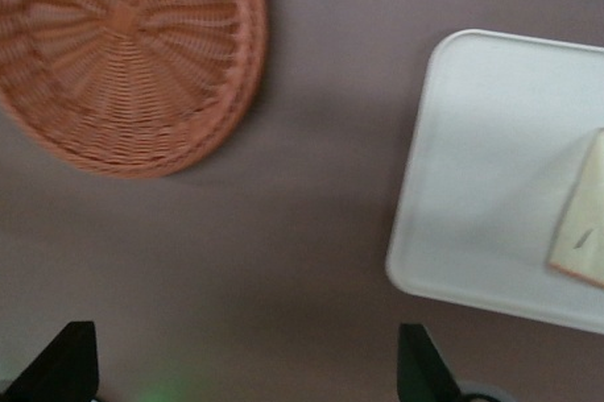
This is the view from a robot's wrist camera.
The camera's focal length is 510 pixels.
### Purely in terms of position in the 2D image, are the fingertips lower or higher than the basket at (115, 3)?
lower

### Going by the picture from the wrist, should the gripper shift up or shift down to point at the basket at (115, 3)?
up

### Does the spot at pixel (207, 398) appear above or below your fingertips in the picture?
below

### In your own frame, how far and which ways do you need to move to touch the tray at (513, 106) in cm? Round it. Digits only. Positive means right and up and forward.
(+21, +6, +30)

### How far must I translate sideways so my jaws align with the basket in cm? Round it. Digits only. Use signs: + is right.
-15

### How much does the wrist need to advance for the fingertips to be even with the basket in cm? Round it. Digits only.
35

